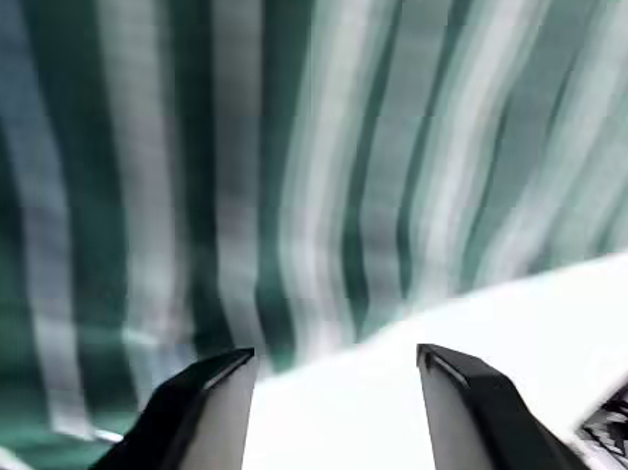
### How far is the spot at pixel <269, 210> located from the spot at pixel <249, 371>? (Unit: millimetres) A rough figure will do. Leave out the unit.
37

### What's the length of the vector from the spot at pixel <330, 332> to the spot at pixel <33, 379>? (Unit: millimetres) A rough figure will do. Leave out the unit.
67

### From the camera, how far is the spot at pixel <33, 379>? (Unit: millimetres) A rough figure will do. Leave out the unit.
91

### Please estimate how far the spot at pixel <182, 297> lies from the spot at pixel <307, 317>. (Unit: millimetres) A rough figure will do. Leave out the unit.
31

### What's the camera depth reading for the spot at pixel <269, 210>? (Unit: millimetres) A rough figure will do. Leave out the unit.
103

